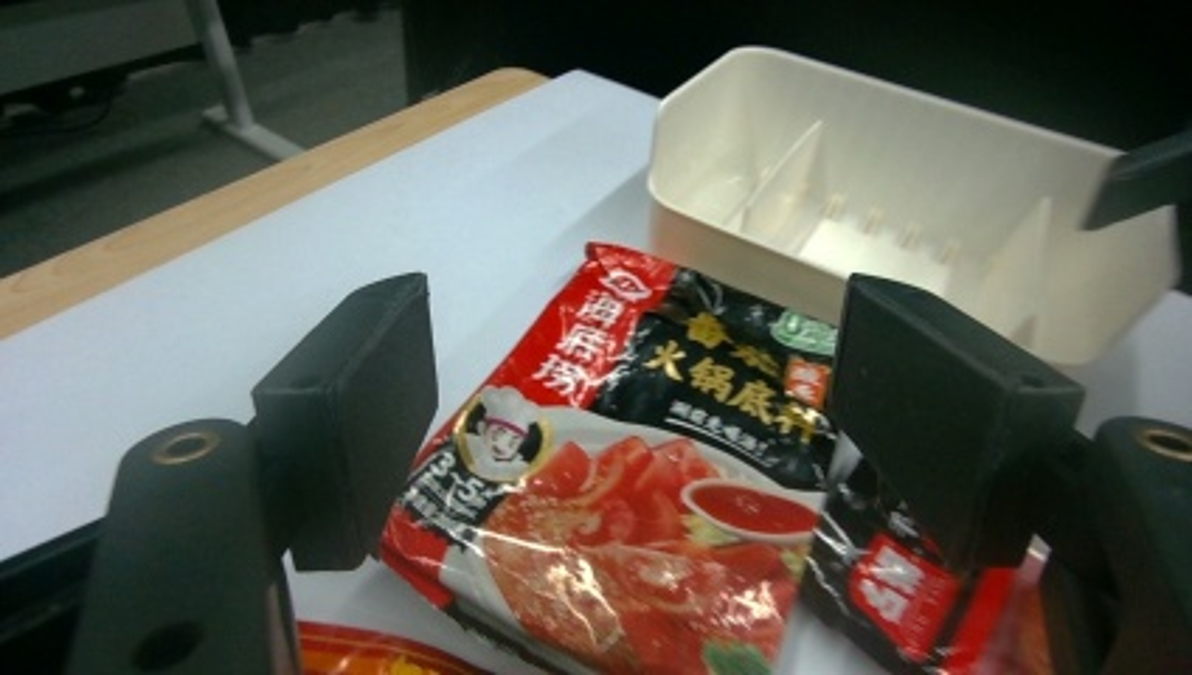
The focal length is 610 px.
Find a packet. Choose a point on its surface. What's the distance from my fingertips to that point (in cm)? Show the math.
Where the fingertips would meet: pixel (622, 311), depth ≈ 10.8 cm
Packet: pixel (597, 527), depth ≈ 21.1 cm
Forward = object depth − fingertip depth = 21.1 − 10.8 = 10.3 cm
Right of the fingertips ≈ -0.4 cm
Down from the fingertips ≈ 7.0 cm
Total distance = √(forward² + right² + down²) = √(10.3² + (-0.4)² + 7.0²) = 12.5 cm
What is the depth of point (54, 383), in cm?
26.4
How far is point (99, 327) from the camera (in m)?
0.29
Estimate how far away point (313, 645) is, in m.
0.19
